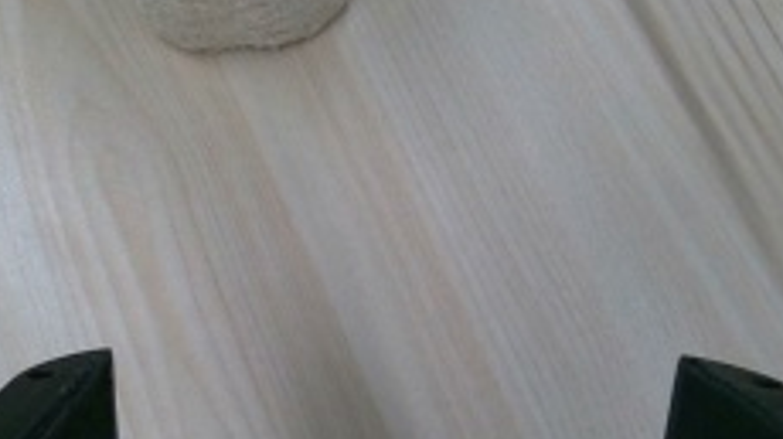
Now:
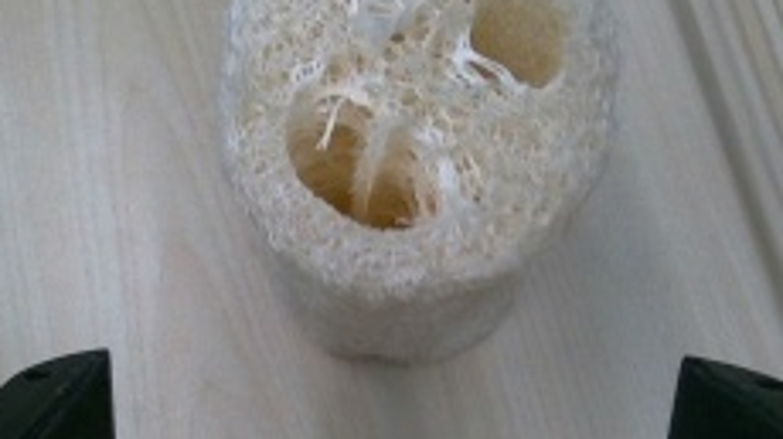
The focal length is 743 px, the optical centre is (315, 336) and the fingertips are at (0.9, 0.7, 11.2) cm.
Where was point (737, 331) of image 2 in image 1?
out of view
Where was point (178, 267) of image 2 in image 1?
out of view
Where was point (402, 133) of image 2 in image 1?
out of view
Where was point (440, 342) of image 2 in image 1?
[293, 15]
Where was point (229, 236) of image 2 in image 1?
out of view
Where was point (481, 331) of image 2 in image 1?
[330, 2]
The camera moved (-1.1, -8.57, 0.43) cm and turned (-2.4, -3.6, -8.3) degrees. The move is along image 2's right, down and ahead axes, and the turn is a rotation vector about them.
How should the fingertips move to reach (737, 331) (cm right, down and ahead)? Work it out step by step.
Match in image 1: out of view, so can't triangulate
Depth by eye ≈ 17.4 cm
Right of the camera = (x - centre x) * depth / focal length = (737 - 315) * 17.4 / 743 = 9.9 cm
Down from the camera = (y - centre y) * depth / focal length = (331 - 336) * 17.4 / 743 = -0.1 cm
Offset = (right, down, depth) - fingertips = (9.9, -0.1, 17.4) - (0.9, 0.7, 11.2) = (9.0, -0.8, 6.2) cm
Between the fingers? no
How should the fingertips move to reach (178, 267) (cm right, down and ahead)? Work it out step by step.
Match in image 1: out of view, so can't triangulate
Depth by eye ≈ 18.8 cm
Right of the camera = (x - centre x) * depth / focal length = (178 - 315) * 18.8 / 743 = -3.5 cm
Down from the camera = (y - centre y) * depth / focal length = (267 - 336) * 18.8 / 743 = -1.7 cm
Offset = (right, down, depth) - fingertips = (-3.5, -1.7, 18.8) - (0.9, 0.7, 11.2) = (-4.4, -2.4, 7.6) cm
Between the fingers? no
